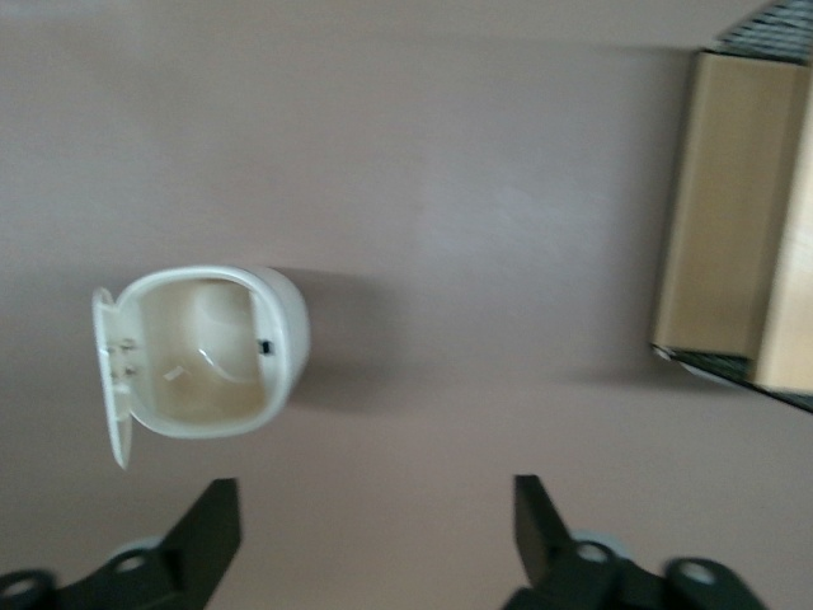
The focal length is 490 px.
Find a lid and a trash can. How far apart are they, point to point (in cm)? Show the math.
Lid: at (112, 376), depth: about 36.3 cm
Trash can: at (203, 350), depth: about 45.9 cm
Offset across the image: about 3.0 cm
Depth offset = 45.9 - 36.3 = 9.6 cm
Distance = sqrt(offset across the image^2 + depth offset^2) = sqrt(3.0^2 + 9.6^2) = 10.1 cm
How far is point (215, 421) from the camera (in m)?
0.392
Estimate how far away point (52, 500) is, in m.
0.522
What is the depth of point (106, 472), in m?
0.520
